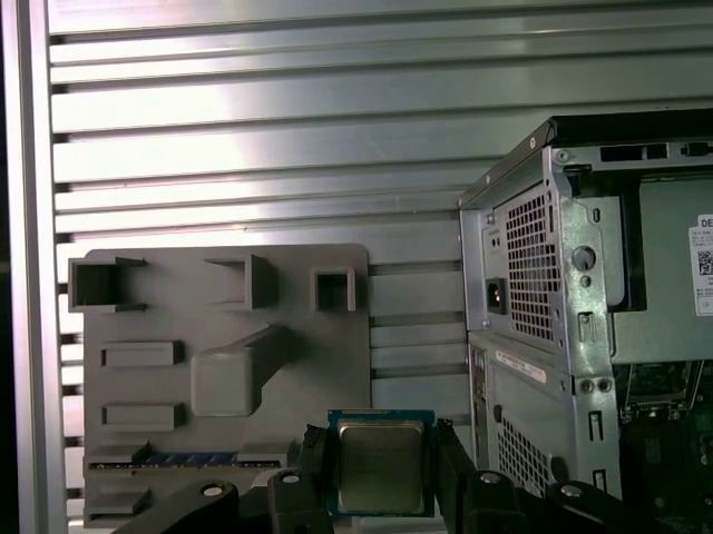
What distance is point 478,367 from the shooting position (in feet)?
1.01

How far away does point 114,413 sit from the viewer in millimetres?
325

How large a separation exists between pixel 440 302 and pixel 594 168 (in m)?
0.18

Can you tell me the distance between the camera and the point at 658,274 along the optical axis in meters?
0.18

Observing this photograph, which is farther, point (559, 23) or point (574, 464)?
point (559, 23)

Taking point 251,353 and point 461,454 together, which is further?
point 251,353

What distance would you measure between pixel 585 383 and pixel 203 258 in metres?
0.27

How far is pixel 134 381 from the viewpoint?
33.4cm

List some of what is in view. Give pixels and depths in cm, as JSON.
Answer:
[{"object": "cpu", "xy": [381, 465], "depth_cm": 14.8}, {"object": "long narrow memory stick", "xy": [168, 458], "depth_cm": 31.9}, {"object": "grey plastic tray", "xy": [224, 335], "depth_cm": 33.5}]

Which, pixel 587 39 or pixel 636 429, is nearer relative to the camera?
pixel 636 429

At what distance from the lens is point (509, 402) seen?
0.24 metres

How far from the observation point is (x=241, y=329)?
0.34 m

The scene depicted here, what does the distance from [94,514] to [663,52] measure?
557mm

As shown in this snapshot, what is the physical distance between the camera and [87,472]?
0.31 meters

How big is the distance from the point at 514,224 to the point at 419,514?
6.91 inches

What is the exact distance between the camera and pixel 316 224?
344mm

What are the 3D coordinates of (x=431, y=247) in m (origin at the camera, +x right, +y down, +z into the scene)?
(0.058, -0.019, 0.342)

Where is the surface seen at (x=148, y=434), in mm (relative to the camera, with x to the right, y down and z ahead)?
(-158, 123, 332)
